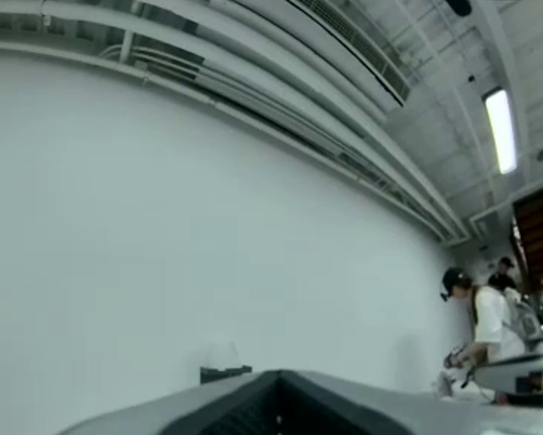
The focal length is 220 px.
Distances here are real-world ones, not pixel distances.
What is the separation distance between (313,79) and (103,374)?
6.123ft

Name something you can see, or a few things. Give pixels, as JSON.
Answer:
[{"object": "holder", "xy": [224, 373]}]

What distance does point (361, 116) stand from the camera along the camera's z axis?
1.609 m

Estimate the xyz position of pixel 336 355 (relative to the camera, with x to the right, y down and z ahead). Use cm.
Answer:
(39.3, 80.5, 113.4)

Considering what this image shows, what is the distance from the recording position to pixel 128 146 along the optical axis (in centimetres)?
104.4

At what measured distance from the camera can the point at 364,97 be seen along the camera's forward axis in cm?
158.2

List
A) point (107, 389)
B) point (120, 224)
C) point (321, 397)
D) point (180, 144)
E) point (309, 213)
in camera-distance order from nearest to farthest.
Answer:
1. point (321, 397)
2. point (107, 389)
3. point (120, 224)
4. point (180, 144)
5. point (309, 213)

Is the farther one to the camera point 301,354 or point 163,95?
point 163,95

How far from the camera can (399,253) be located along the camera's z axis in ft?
7.295

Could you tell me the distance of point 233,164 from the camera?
1.397m

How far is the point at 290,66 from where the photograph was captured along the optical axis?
1.304m

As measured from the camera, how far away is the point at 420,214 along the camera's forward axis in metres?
2.706

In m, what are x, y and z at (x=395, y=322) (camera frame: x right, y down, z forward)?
(1.076, 0.864, 1.630)

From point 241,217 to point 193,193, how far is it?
11.06 inches

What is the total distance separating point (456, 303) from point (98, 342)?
446.4 cm

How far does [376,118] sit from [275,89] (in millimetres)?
855

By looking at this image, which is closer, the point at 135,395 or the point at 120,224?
the point at 135,395

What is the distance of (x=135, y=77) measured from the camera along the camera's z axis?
51.34 inches
